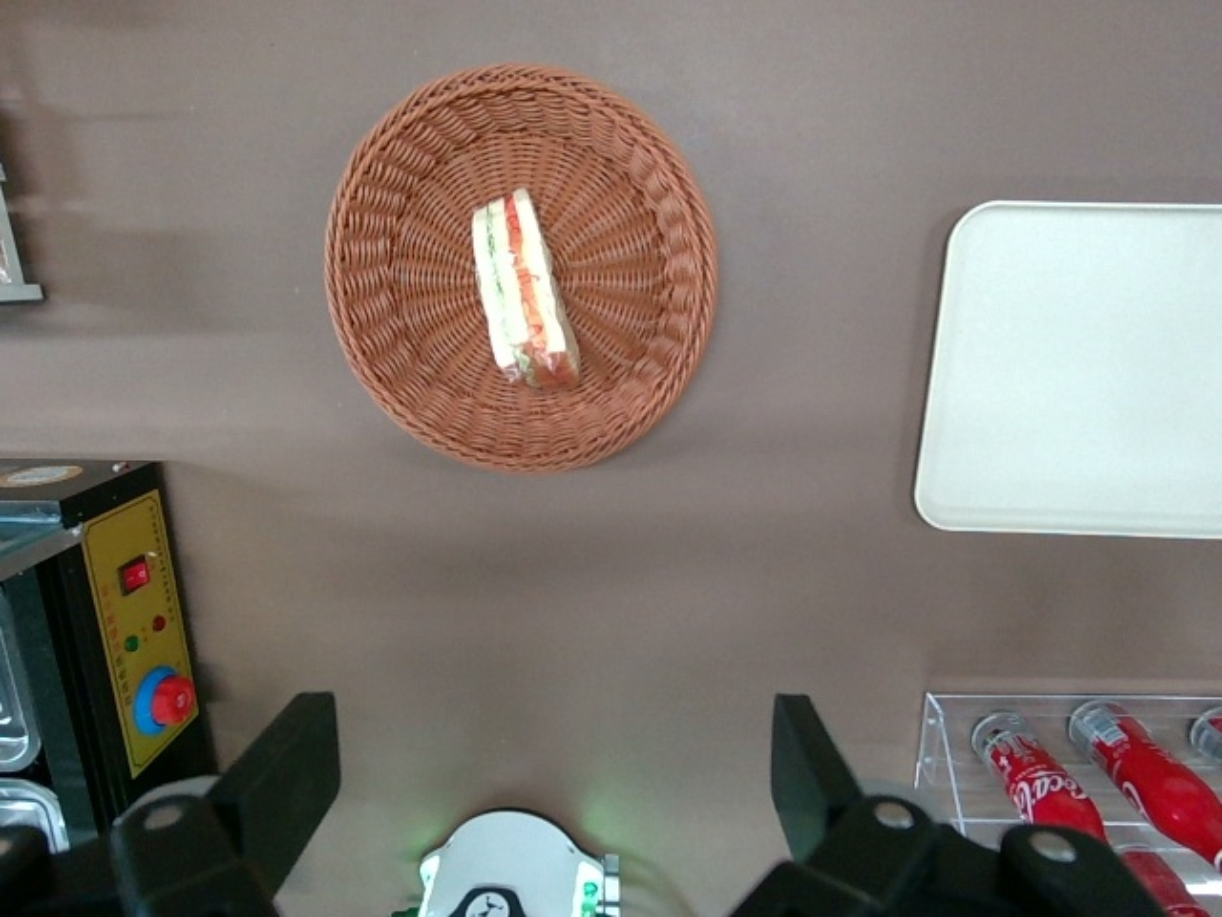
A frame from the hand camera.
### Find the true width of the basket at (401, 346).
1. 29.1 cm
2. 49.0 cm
1

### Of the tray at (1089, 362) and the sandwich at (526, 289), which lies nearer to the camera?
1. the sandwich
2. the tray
1

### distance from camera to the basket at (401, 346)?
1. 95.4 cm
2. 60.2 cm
2

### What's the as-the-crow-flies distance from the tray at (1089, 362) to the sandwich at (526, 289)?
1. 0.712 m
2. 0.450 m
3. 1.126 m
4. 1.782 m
2

